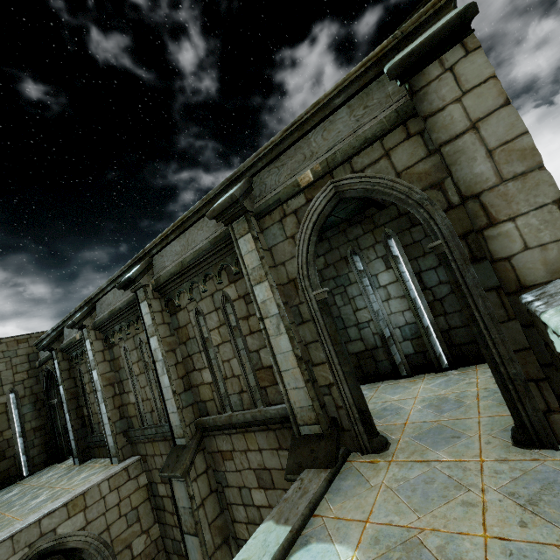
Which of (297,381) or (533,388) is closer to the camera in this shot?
(533,388)

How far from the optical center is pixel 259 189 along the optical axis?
17.2 ft

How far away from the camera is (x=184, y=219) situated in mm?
6277

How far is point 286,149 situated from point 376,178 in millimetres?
1770

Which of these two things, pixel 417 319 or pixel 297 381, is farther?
pixel 417 319

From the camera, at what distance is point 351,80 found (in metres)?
4.02

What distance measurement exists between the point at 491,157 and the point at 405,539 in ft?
12.5

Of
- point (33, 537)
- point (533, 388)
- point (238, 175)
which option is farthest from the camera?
point (33, 537)

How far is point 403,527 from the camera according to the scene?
269 cm

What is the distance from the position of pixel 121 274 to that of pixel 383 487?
25.9ft

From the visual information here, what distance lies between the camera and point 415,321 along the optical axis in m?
6.76

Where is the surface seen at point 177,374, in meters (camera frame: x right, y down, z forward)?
(-2.48, 2.27, 6.75)

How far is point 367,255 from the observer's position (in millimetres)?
7289

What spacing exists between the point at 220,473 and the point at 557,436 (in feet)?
20.2

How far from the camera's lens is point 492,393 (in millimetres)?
4641

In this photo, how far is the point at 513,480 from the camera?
2.77m

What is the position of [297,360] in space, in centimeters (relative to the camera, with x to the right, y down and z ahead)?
(28, 131, 457)

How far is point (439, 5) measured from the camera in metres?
3.37

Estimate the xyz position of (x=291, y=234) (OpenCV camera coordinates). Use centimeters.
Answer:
(20, -77, 472)

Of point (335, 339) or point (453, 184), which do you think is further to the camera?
point (335, 339)

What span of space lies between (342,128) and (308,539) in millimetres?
5276

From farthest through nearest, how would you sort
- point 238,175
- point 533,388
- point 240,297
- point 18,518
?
point 18,518, point 240,297, point 238,175, point 533,388

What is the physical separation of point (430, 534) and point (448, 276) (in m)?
2.67
